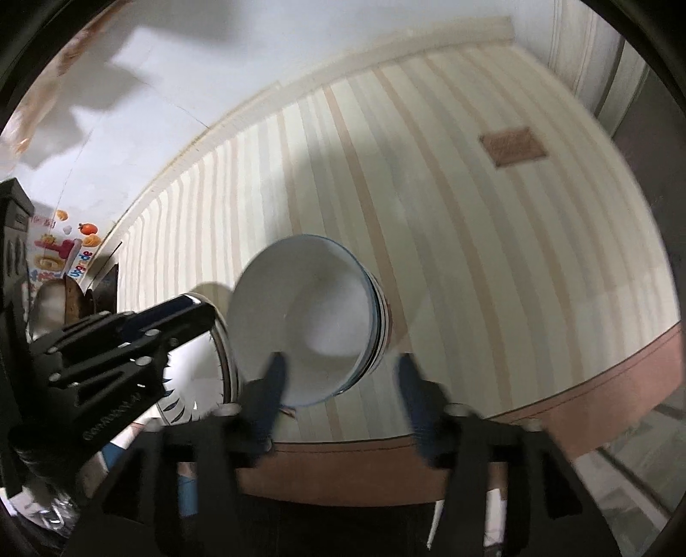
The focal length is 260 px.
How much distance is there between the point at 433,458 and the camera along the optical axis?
6.7cm

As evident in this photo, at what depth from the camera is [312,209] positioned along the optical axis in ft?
0.954

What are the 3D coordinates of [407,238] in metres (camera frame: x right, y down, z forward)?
(0.065, -0.050, 0.246)

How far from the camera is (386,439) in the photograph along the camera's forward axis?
22.4cm

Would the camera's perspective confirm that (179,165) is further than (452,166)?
Yes

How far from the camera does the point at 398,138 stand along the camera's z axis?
0.263 meters

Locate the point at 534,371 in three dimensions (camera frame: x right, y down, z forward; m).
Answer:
(0.176, 0.074, 0.184)

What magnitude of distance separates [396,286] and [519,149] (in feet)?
0.688

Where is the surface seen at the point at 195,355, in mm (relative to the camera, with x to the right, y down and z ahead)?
(-196, 89, 313)

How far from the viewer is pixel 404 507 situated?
0.203 meters

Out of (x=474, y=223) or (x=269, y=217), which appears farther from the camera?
(x=269, y=217)

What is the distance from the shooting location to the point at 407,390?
0.095m

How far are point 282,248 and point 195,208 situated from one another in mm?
291

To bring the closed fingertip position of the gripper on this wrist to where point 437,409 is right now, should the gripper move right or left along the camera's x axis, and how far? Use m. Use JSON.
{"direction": "right", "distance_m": 0.031}

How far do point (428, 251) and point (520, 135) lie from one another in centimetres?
18.5

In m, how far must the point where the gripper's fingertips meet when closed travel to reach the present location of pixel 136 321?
0.130

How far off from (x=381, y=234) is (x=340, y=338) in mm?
110

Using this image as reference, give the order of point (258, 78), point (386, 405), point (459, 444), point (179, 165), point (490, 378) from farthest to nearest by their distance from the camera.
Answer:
point (179, 165) > point (258, 78) > point (386, 405) > point (490, 378) > point (459, 444)

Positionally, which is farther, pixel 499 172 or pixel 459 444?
pixel 499 172

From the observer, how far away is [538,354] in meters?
0.184

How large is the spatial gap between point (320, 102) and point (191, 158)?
0.257 metres

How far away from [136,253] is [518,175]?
682 mm

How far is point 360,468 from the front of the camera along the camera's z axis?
22.9 cm

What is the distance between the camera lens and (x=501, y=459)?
2.47 inches

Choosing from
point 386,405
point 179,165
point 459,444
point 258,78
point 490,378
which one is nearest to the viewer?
point 459,444

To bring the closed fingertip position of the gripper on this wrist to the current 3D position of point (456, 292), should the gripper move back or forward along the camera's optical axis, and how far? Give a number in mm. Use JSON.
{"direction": "forward", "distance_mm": 94}

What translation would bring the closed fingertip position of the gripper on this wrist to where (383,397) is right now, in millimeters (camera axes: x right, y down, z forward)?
(40, 66, 105)
